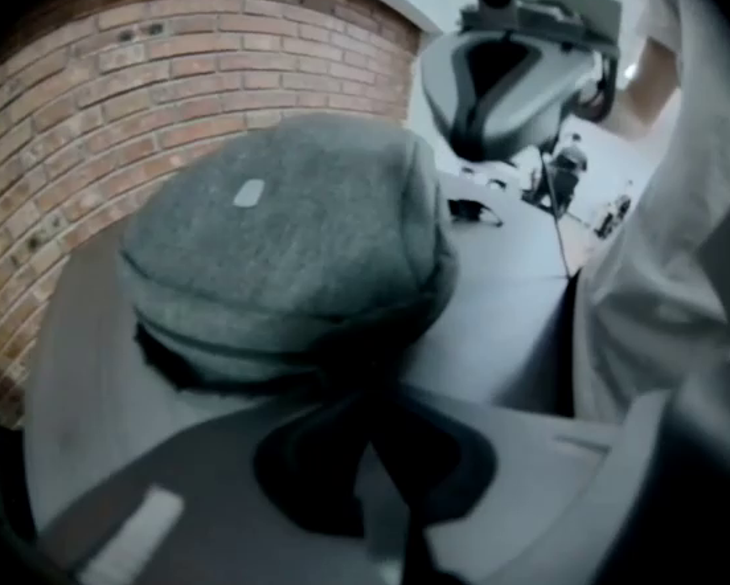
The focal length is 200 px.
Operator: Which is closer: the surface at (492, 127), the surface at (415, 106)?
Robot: surface at (492, 127)
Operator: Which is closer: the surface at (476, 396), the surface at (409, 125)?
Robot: surface at (476, 396)
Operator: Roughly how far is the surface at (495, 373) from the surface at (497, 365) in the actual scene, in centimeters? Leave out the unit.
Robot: 0.9
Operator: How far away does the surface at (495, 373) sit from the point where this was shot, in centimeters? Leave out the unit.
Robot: 14.3
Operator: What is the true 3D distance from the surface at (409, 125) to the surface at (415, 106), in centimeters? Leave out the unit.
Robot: 10.1
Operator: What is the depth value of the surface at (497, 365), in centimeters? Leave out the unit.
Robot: 14.8
